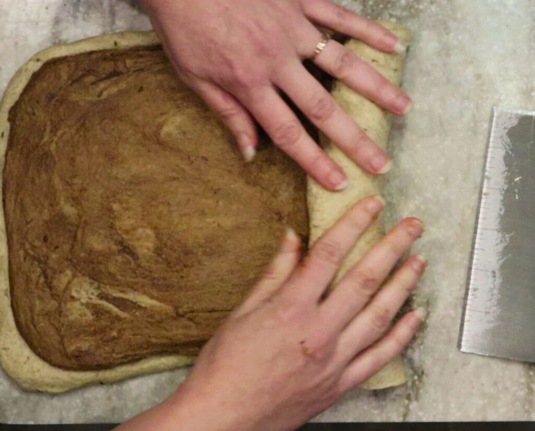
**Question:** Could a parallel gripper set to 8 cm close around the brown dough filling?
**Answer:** no

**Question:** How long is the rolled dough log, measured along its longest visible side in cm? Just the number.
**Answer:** 22.5

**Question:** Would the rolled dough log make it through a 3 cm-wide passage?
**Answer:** no

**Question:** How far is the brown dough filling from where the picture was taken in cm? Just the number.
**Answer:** 47.9

